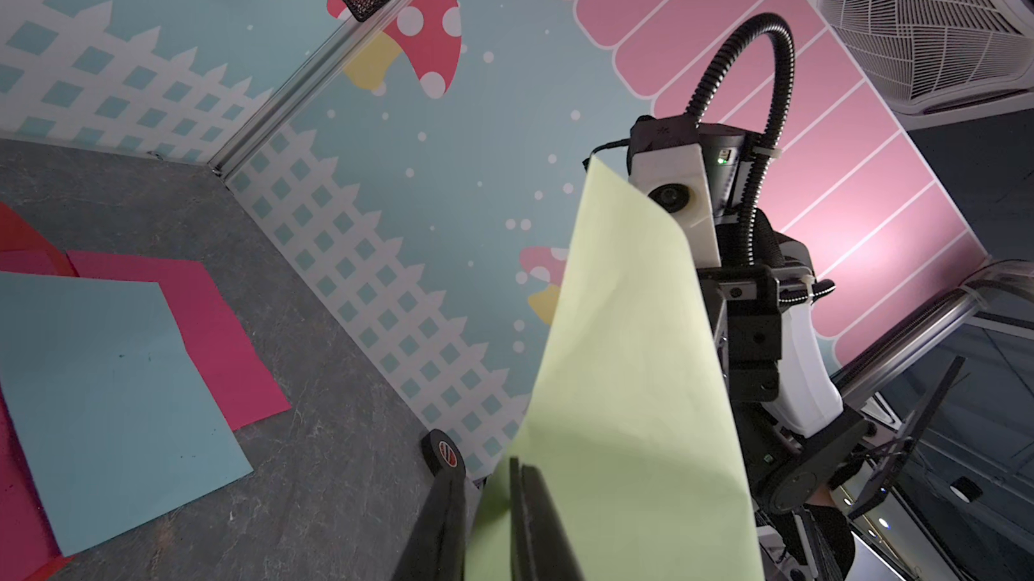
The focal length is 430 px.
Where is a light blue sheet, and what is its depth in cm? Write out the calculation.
Pixel: (127, 441)
Opposite edges: (50, 276), (159, 515)
Apparent size = sqrt((159 - 50)^2 + (515 - 276)^2) = 263 px
Real size: about 20.7 cm
Distance = focal length * real size / apparent size = 430 * 20.7 / 263 = 33.8 cm
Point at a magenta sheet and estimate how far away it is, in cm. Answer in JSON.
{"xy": [247, 393], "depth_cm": 45.2}
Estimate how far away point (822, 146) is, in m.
0.733
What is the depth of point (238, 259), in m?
0.606
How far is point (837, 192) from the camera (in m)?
0.737
